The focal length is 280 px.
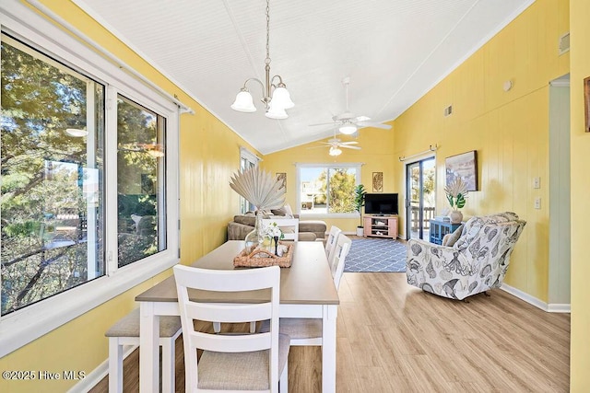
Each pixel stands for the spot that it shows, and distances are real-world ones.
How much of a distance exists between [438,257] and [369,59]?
2633mm

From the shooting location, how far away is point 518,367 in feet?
6.52

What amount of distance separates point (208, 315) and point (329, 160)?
780 cm

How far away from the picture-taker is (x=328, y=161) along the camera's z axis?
28.4 ft

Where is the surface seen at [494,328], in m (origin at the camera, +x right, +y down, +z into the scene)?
(1.84, 1.21, 2.56)

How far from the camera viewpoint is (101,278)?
1971 mm

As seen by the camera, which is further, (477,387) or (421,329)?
(421,329)

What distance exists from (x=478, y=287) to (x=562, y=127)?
194cm

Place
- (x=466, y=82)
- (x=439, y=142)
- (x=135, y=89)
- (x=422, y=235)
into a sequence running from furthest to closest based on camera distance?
1. (x=422, y=235)
2. (x=439, y=142)
3. (x=466, y=82)
4. (x=135, y=89)

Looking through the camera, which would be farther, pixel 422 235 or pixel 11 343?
pixel 422 235

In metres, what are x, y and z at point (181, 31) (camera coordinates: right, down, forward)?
(-0.86, -1.25, 2.12)

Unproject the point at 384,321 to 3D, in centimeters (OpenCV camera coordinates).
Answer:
(87, 122, 271)

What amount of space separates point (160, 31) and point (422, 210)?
6.33 metres

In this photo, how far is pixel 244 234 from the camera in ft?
14.5

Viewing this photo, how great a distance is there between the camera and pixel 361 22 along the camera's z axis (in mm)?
2725

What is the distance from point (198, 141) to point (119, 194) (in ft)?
5.17

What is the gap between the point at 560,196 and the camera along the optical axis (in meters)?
2.96

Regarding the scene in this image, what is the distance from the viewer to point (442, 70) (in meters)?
4.99

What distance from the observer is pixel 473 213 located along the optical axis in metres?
4.40

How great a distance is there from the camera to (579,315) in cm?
161

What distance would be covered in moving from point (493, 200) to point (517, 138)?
906 mm

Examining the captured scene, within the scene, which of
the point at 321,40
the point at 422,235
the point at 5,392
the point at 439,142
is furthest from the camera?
the point at 422,235

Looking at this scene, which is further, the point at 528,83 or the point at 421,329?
the point at 528,83
